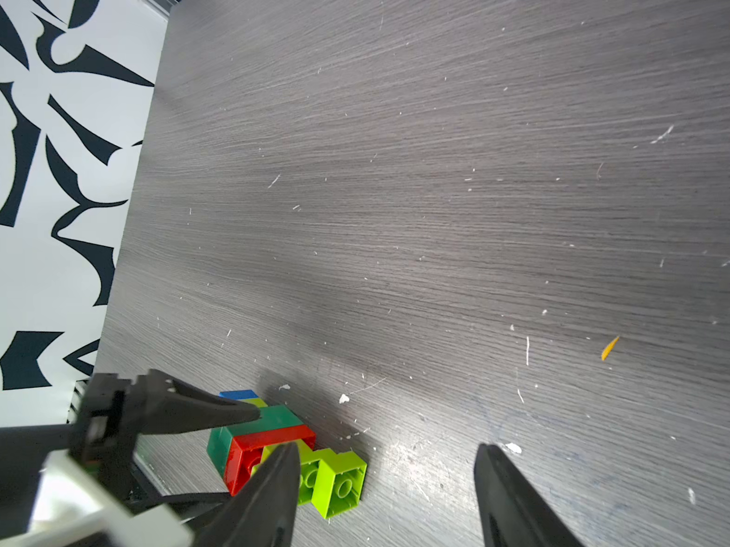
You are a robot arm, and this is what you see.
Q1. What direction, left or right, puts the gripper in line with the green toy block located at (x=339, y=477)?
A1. It's left for the green toy block located at (x=339, y=477).

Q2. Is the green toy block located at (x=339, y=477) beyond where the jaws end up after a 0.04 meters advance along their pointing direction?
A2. Yes.

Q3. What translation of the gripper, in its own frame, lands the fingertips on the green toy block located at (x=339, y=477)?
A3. In the end effector's own frame, reaching the green toy block located at (x=339, y=477) takes a move of 0.040 meters left, 0.135 meters down and 0.083 meters forward.

